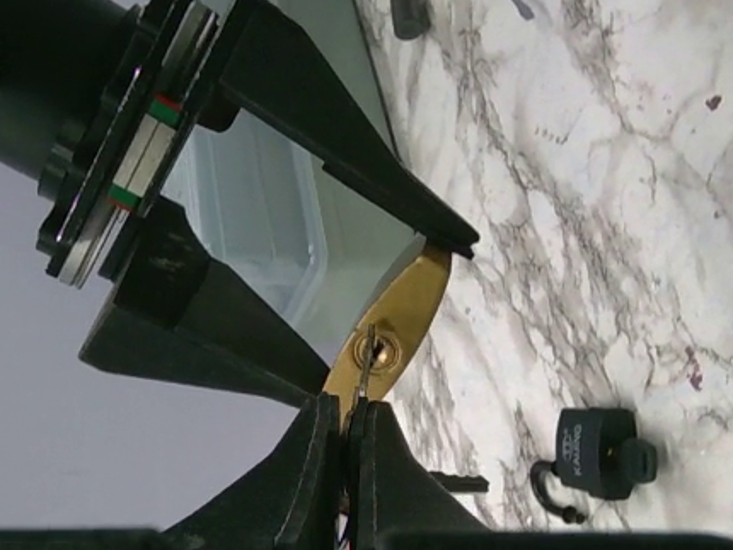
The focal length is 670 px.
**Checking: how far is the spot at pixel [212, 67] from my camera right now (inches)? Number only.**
6.3

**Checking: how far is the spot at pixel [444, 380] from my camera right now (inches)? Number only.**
24.6

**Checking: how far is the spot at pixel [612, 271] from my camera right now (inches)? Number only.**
16.8

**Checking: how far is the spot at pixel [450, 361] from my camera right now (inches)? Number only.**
24.1

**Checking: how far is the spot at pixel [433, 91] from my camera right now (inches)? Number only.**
25.6

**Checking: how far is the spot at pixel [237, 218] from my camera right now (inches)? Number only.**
23.9

